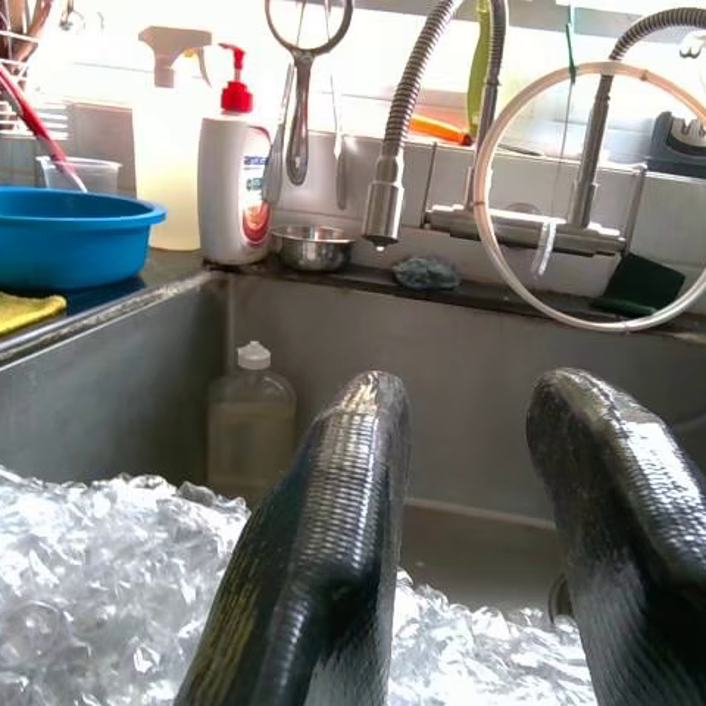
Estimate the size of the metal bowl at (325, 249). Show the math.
True size ≈ 6.8 cm
Edge pixels: (280, 246), (351, 251)
Apparent size = sqrt((351 - 280)^2 + (251 - 246)^2) = 71 px
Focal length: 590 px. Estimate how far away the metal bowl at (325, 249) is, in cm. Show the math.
Depth = focal length * true size / apparent size = 590 * 6.8 / 71 = 56.5 cm
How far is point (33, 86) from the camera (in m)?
0.554
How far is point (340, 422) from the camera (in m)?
0.075
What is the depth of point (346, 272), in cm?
58.2
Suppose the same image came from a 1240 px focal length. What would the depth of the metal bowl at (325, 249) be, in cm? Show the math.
Depth = focal length * true size / apparent size = 1240 * 6.8 / 71 = 118.8 cm
